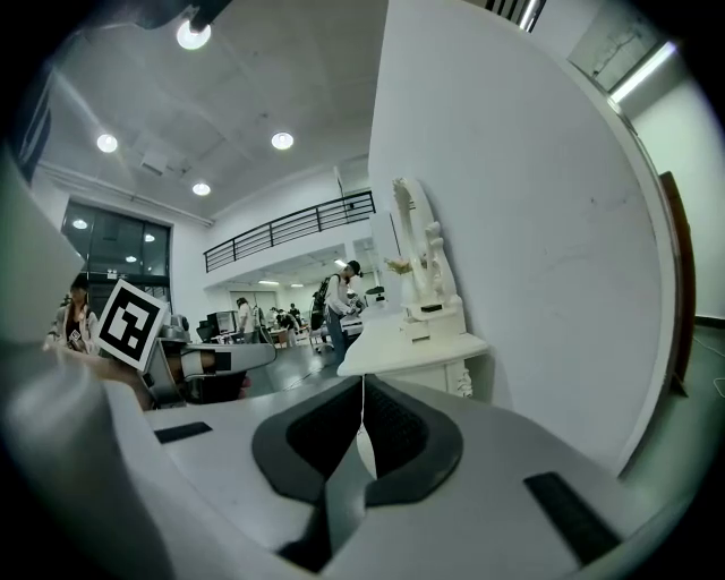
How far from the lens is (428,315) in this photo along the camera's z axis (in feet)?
1.939

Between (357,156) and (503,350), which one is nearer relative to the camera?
(503,350)

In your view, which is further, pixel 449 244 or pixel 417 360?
pixel 449 244

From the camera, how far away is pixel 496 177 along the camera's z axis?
0.278 metres

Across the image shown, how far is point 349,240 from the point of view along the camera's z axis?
4.243 meters

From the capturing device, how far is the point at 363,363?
1.691 ft

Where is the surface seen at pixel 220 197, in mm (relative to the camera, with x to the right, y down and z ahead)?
(-4778, -3115, 4313)

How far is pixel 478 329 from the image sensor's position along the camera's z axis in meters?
0.503

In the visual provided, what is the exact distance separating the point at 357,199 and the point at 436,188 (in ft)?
14.335

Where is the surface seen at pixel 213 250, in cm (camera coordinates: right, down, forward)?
(-522.0, -138.8, 476.9)

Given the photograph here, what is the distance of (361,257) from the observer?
4.804 metres

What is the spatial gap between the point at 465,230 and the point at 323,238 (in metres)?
4.226

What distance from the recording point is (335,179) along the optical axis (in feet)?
14.418

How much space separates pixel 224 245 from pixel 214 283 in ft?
4.388

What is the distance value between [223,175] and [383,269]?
5.738 meters

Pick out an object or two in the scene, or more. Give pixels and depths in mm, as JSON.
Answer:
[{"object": "table", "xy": [414, 347], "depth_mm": 557}]

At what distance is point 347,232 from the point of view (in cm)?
426.3

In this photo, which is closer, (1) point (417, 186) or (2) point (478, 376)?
(2) point (478, 376)
